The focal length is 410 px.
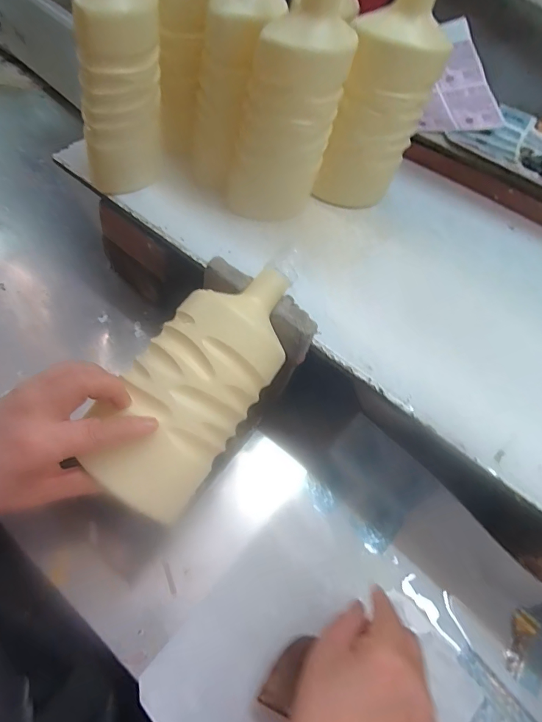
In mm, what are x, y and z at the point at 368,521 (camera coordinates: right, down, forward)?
(91, 158, 440)

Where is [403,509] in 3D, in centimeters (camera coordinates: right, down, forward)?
(12.5, 14.5, 44.2)

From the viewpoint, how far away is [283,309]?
371mm

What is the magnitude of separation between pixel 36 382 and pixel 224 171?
29.6cm

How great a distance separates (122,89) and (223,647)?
0.520 meters

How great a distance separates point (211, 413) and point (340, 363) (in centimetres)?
13.2

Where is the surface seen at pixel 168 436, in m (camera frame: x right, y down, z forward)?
(-0.081, 0.057, 0.310)

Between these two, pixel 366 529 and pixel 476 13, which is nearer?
pixel 366 529

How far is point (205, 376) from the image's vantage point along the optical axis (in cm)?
31.8

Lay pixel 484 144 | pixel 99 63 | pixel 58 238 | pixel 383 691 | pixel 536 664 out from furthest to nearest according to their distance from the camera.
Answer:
pixel 484 144
pixel 58 238
pixel 536 664
pixel 99 63
pixel 383 691

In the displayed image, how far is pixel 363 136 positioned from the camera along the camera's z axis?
45.4 cm

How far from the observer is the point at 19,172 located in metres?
0.598

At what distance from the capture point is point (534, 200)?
572mm

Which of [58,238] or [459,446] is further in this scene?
[58,238]

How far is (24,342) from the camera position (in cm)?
45.3

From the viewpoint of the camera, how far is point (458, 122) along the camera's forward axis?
2.175 ft

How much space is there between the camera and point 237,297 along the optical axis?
0.361 meters

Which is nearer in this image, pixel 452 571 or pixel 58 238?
pixel 452 571

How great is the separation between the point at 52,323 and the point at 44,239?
0.154 m

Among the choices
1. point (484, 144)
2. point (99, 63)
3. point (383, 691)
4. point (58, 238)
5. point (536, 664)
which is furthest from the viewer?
point (484, 144)

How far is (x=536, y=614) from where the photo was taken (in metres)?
0.425

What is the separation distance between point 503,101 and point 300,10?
54.9 cm

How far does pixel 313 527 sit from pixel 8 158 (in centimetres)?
70.4
